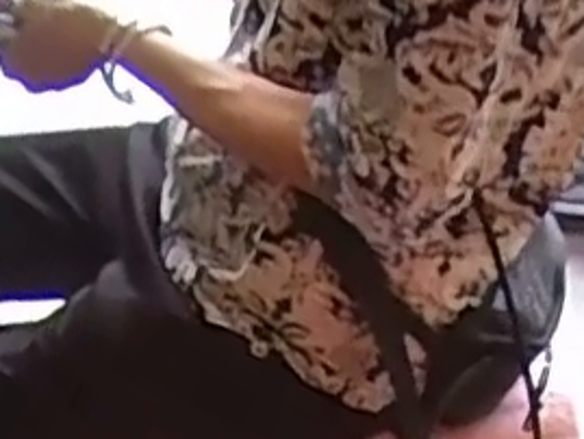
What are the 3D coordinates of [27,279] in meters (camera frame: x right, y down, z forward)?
(-0.246, 0.055, 1.145)

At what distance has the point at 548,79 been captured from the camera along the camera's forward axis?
75.9cm

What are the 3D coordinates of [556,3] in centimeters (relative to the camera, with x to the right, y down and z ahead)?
(15.2, -12.4, 70.8)

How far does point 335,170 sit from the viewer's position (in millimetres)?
707

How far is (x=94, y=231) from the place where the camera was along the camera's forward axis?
1055mm

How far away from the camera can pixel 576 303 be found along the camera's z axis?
1.983 metres

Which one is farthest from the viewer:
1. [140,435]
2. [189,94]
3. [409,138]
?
[140,435]

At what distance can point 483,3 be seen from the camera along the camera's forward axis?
654 millimetres

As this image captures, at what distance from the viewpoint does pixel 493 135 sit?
0.728 metres

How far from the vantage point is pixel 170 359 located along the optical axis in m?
0.834

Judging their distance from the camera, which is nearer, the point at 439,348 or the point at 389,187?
the point at 389,187

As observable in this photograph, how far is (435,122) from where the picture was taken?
0.669 meters

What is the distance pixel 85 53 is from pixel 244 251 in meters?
0.175

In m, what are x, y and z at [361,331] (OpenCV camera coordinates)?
(0.045, 0.073, 0.812)

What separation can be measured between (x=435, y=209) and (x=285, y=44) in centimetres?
14.7

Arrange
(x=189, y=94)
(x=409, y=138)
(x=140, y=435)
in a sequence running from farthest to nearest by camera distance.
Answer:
(x=140, y=435) → (x=189, y=94) → (x=409, y=138)

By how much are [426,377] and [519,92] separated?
0.221 m

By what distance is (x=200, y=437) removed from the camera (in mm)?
867

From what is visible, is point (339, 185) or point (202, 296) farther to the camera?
point (202, 296)

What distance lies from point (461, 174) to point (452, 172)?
0.016 meters

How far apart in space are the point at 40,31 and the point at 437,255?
0.314m

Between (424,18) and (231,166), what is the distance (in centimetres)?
20.8
